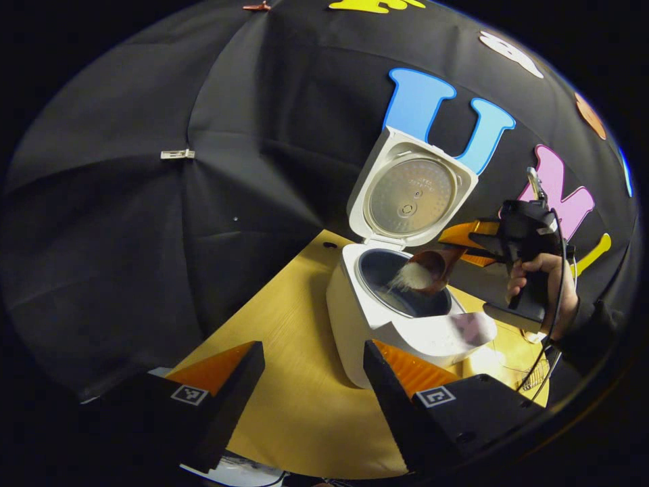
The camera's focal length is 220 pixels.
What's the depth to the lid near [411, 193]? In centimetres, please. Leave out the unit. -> 38.2
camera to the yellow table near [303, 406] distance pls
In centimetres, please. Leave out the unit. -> 23.4
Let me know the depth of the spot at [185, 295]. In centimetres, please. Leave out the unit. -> 61.8
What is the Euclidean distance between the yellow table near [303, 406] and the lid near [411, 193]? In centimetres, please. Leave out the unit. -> 45.4
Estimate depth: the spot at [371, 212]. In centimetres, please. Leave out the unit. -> 40.2
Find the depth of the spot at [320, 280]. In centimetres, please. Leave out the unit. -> 53.8
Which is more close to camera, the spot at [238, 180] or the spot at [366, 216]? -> spot at [366, 216]
